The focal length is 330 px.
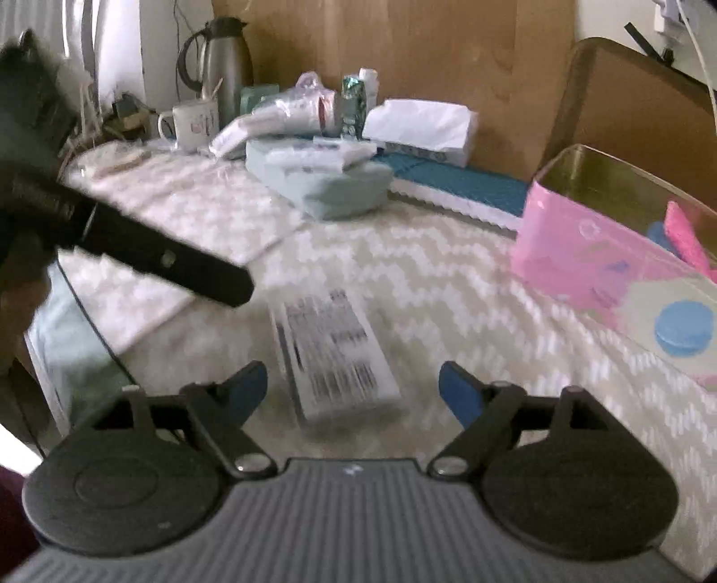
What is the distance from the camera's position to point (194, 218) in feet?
0.937

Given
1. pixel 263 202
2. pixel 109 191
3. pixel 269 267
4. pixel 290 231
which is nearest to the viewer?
pixel 269 267

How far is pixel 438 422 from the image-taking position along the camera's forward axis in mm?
138

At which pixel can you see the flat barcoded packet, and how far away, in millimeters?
(331,346), 172 millimeters

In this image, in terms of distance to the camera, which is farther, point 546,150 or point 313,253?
point 546,150

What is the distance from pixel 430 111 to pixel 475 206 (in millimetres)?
190

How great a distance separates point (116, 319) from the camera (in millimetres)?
182

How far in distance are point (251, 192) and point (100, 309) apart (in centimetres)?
19.6

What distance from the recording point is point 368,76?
430 mm

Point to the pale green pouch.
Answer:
(331, 188)

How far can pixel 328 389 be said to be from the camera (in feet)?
0.499

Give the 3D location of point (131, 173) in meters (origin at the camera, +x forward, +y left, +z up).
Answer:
(0.415, 0.339, 0.175)

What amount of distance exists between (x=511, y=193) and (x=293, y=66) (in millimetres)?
497

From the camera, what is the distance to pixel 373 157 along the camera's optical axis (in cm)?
42.3

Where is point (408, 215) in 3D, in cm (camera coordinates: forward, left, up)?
(28.4, -5.0, 6.1)

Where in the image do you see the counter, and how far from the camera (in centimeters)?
(448,277), 21.5 centimeters

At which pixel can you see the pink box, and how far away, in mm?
(619,250), 153 mm

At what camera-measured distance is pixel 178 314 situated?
0.189m

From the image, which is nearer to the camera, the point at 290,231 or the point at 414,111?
the point at 290,231

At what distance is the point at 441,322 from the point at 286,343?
0.284 ft

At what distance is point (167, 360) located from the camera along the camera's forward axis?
0.162 m
